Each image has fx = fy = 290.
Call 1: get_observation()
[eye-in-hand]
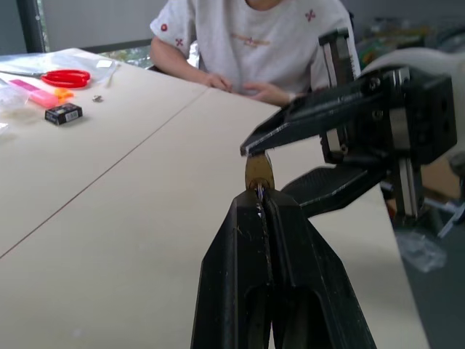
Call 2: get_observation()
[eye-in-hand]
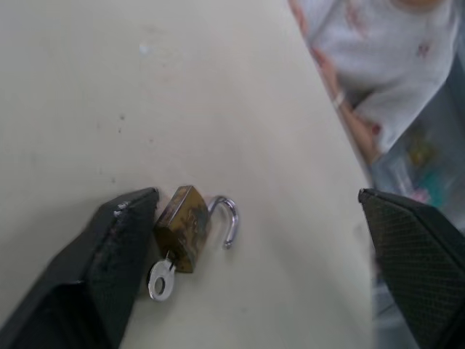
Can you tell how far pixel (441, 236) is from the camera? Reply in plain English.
The depth is 2.6 in.
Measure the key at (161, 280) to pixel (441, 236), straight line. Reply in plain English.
About 3.1 in apart.
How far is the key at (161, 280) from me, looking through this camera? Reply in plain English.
3.6 in or so.
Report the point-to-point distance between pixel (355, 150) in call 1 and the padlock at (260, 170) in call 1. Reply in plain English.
2.8 in
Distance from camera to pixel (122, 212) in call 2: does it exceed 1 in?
Yes.
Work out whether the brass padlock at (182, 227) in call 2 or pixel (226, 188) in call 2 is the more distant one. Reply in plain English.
My answer is pixel (226, 188) in call 2.
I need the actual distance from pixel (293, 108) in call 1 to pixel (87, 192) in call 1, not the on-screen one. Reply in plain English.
Around 10.8 in, point to point.
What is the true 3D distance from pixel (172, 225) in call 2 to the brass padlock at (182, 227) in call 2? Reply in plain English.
Close to 0.2 in.
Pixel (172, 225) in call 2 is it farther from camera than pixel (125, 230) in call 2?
Yes.
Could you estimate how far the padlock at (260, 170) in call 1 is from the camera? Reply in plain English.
4.0 in, roughly.
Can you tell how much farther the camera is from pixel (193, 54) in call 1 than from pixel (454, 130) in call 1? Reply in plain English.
About 27.7 in.
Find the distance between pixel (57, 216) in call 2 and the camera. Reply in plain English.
Somewhere near 3.0 in.
